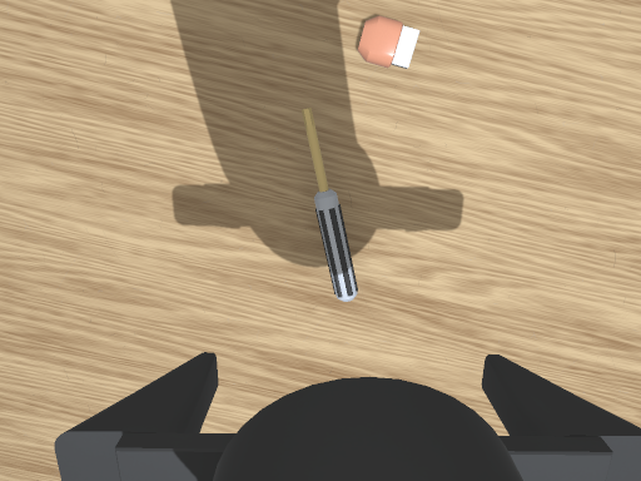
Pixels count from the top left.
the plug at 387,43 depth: 230 mm
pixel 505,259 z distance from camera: 284 mm
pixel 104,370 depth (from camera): 321 mm
